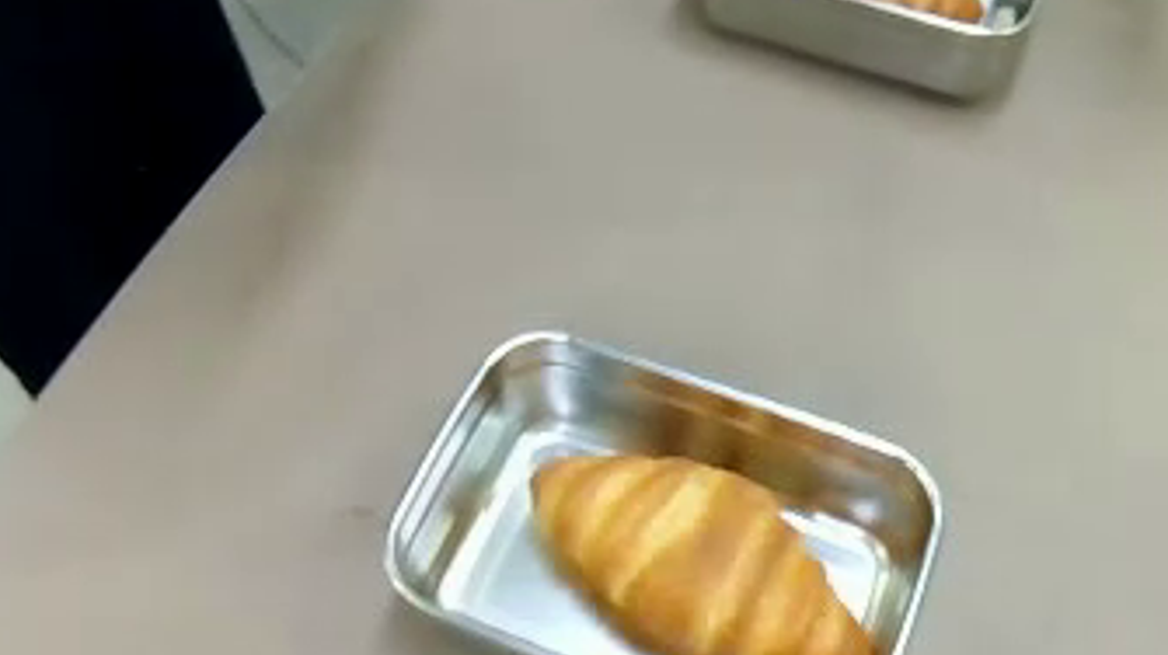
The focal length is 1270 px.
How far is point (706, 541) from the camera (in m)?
0.460
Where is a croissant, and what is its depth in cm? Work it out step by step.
Pixel: (685, 552)
Opposite edges: (630, 635), (780, 510)
Span in the image = √((780 − 630)² + (635 − 510)²) = 195 px
Actual span ≈ 7.3 cm
Distance = focal length × actual span ÷ span in the image = 1270 × 7.3 ÷ 195 = 47.5 cm
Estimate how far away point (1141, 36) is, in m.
0.686
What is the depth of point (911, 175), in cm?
61.4
